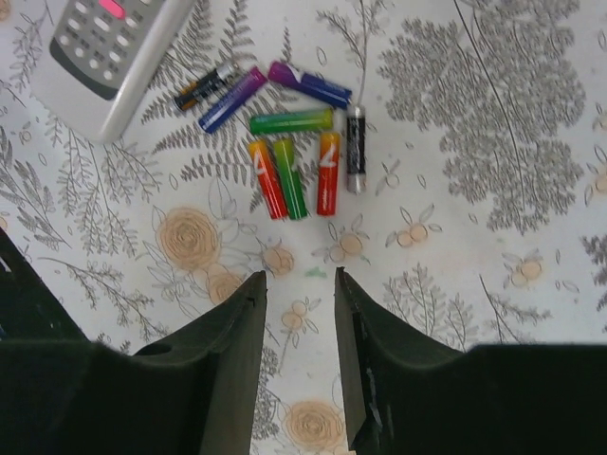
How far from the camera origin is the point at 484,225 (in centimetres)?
19.2

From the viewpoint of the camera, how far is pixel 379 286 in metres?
0.212

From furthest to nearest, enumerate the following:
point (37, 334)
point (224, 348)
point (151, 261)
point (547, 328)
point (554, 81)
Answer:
1. point (37, 334)
2. point (151, 261)
3. point (547, 328)
4. point (554, 81)
5. point (224, 348)

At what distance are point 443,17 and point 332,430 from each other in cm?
24.6

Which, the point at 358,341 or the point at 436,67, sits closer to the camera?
the point at 358,341

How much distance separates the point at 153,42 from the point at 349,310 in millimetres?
169

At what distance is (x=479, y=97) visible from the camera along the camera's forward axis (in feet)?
0.584

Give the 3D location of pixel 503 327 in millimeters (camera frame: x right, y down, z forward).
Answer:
(110, 53, 204)

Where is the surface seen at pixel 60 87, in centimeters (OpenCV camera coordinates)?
(-13.3, -7.8, 20.0)

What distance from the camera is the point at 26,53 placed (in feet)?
0.709

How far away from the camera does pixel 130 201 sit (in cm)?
22.8

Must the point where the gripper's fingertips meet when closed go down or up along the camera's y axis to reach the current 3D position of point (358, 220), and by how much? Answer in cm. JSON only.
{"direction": "up", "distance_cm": 2.5}

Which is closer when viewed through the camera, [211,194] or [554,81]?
[554,81]

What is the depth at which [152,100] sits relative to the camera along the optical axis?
0.685 ft

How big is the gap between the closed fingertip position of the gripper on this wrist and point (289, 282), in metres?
0.073

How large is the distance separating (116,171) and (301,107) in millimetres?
120

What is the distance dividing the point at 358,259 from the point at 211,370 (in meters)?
0.156

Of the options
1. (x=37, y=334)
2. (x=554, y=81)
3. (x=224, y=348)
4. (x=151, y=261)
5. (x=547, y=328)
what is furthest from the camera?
(x=37, y=334)

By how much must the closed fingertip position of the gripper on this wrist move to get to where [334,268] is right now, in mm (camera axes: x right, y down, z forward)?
(19, 2, 65)

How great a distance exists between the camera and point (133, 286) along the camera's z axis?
24.3 cm

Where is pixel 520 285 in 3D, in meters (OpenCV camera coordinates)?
(0.115, 0.029, 0.197)

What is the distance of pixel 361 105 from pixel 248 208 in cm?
8.3

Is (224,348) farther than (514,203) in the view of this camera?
No

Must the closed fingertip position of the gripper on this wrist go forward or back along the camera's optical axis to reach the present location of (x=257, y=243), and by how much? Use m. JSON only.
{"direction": "forward", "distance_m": 0.070}

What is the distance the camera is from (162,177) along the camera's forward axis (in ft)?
0.721

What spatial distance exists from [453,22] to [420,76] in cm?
2.7

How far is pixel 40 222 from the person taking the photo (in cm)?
24.5
